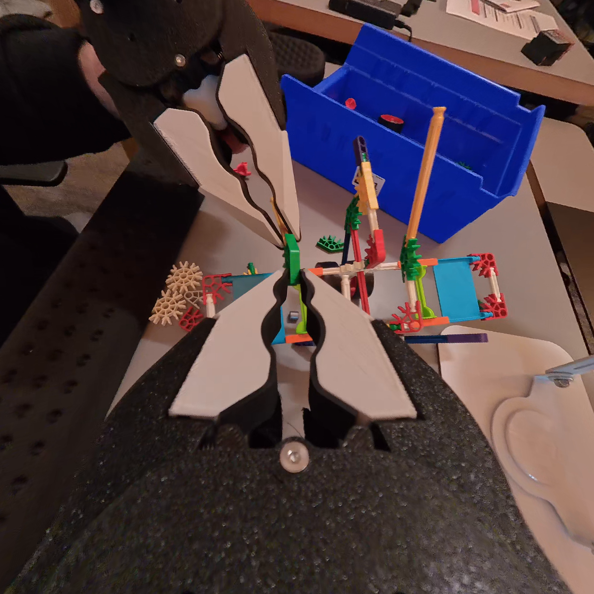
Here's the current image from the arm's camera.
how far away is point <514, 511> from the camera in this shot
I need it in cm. Somewhere near 4.7 cm.
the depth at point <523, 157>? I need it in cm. Estimated at 27.9 cm.
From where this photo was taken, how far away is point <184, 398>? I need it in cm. Its depth is about 6.7 cm.
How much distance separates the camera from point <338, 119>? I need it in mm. Depth: 285 mm.
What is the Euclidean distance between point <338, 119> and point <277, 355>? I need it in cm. Straight line: 27.2 cm.
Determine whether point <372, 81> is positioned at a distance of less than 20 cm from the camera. No.
